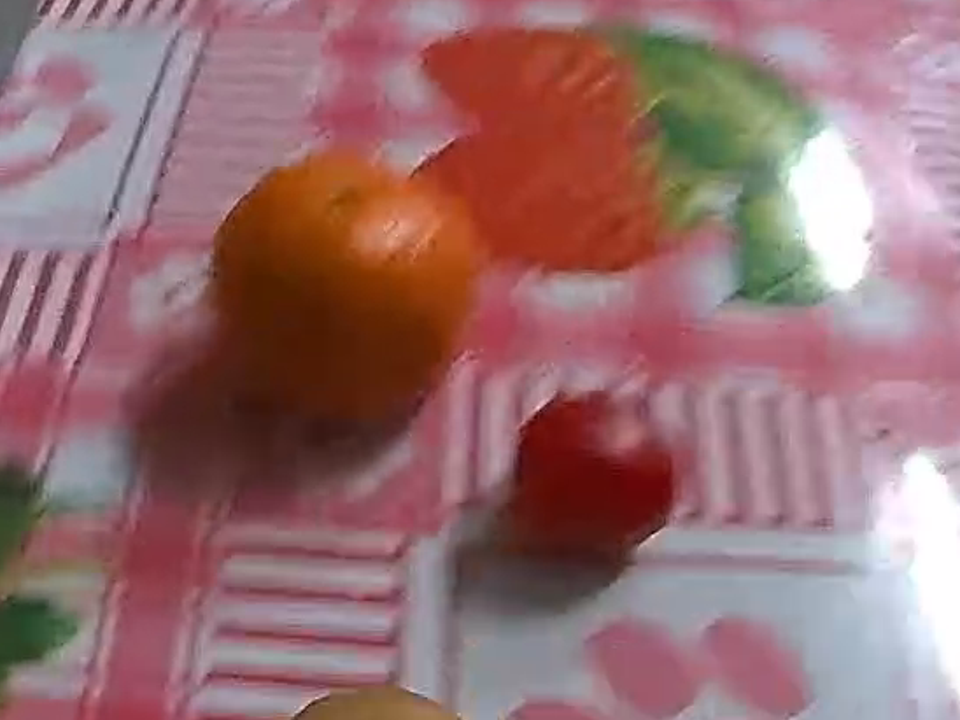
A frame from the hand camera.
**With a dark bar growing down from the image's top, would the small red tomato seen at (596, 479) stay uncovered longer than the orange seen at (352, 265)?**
yes

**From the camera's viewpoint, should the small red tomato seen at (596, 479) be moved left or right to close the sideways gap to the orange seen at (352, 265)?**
left

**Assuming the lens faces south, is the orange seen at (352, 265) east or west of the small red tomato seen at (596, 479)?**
east

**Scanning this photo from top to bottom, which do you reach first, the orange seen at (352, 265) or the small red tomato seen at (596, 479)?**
the orange

